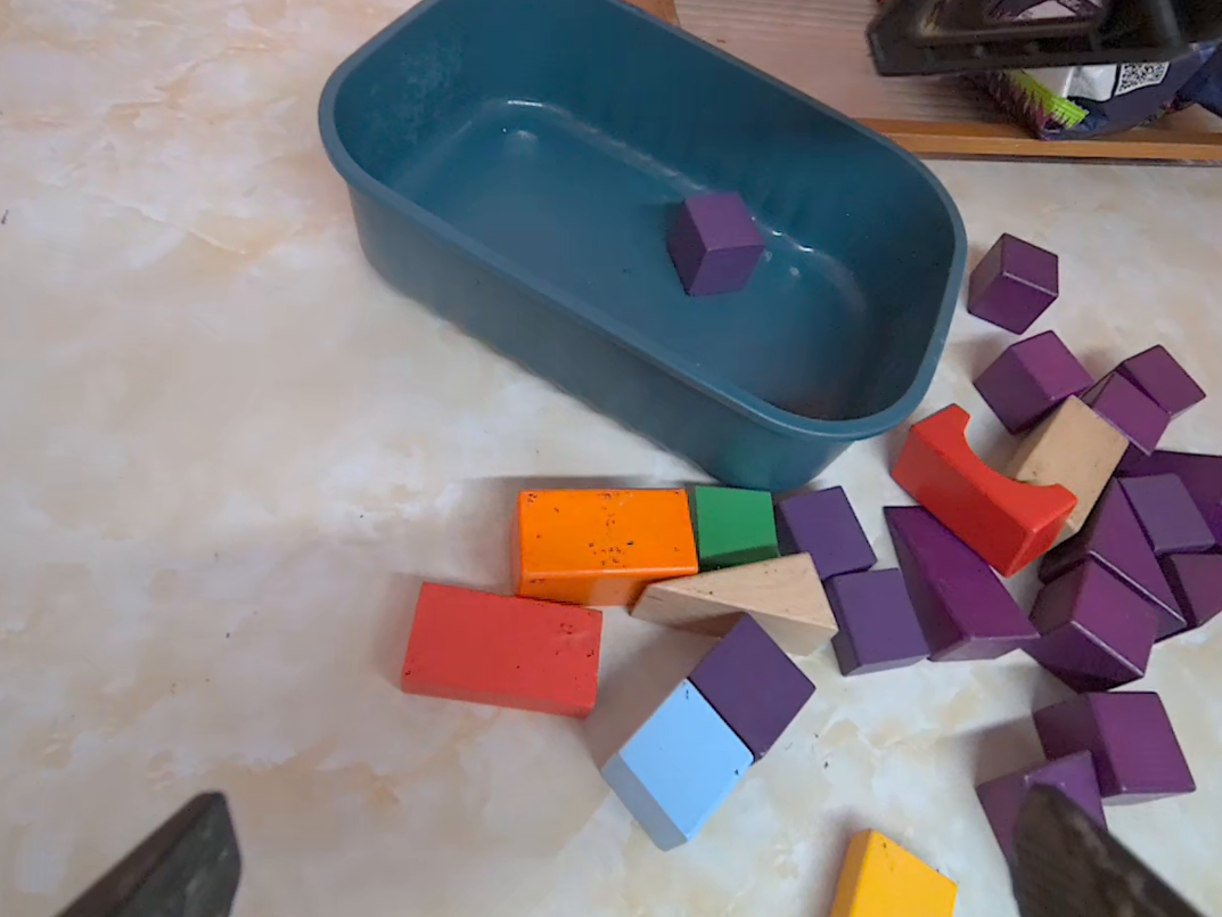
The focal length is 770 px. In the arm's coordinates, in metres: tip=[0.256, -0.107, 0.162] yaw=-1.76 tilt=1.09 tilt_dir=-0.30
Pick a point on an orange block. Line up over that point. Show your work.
Orange block: pixel (601, 543)
Going straight down, the gripper lands at: (508, 900)
Error right in the image ≈ 0.021 m
Error up in the image ≈ 0.092 m
Image right, in the arm's axes = (cos(yaw), sin(yaw)) = (cos(-1.76), sin(-1.76)) = (-0.188, -0.982)
Image up, in the arm's axes = (-sin(yaw), cos(yaw)) = (0.982, -0.188)
Move = error right * image right + error up * image up = 0.021 * (-0.188, -0.982) + 0.092 * (0.982, -0.188) = (0.086, -0.038) m
Goal = tip + move = (0.256, -0.107) + (0.086, -0.038) = (0.342, -0.145) m
Length of the move = sqrt(0.086^2 + (-0.038)^2) = 0.094 m
Lined up before moving (within 0.02 m)? 0.094 >= 0.02, so no
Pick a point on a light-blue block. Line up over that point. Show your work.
Light-blue block: pixel (678, 767)
Going straight down, the gripper lands at: (508, 900)
Error right in the image ≈ 0.043 m
Error up in the image ≈ 0.029 m
Image right, in the arm's axes = (cos(yaw), sin(yaw)) = (cos(-1.76), sin(-1.76)) = (-0.188, -0.982)
Image up, in the arm's axes = (-sin(yaw), cos(yaw)) = (0.982, -0.188)
Move = error right * image right + error up * image up = 0.043 * (-0.188, -0.982) + 0.029 * (0.982, -0.188) = (0.020, -0.048) m
Goal = tip + move = (0.256, -0.107) + (0.020, -0.048) = (0.276, -0.155) m
Length of the move = sqrt(0.020^2 + (-0.048)^2) = 0.052 m
Lined up before moving (within 0.02 m)? 0.052 >= 0.02, so no
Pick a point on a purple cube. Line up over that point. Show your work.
Purple cube: pixel (715, 245)
Going straight down, the gripper lands at: (508, 900)
Error right in the image ≈ 0.069 m
Error up in the image ≈ 0.222 m
Image right, in the arm's axes = (cos(yaw), sin(yaw)) = (cos(-1.76), sin(-1.76)) = (-0.188, -0.982)
Image up, in the arm's axes = (-sin(yaw), cos(yaw)) = (0.982, -0.188)
Move = error right * image right + error up * image up = 0.069 * (-0.188, -0.982) + 0.222 * (0.982, -0.188) = (0.205, -0.109) m
Goal = tip + move = (0.256, -0.107) + (0.205, -0.109) = (0.461, -0.216) m
Length of the move = sqrt(0.205^2 + (-0.109)^2) = 0.232 m
Lined up before moving (within 0.02 m)? 0.232 >= 0.02, so no
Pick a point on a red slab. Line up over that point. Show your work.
Red slab: pixel (1005, 515)
Going straight down, the gripper lands at: (508, 900)
Error right in the image ≈ 0.170 m
Error up in the image ≈ 0.112 m
Image right, in the arm's axes = (cos(yaw), sin(yaw)) = (cos(-1.76), sin(-1.76)) = (-0.188, -0.982)
Image up, in the arm's axes = (-sin(yaw), cos(yaw)) = (0.982, -0.188)
Move = error right * image right + error up * image up = 0.170 * (-0.188, -0.982) + 0.112 * (0.982, -0.188) = (0.078, -0.188) m
Goal = tip + move = (0.256, -0.107) + (0.078, -0.188) = (0.334, -0.295) m
Length of the move = sqrt(0.078^2 + (-0.188)^2) = 0.204 m
Lined up before moving (within 0.02 m)? 0.204 >= 0.02, so no
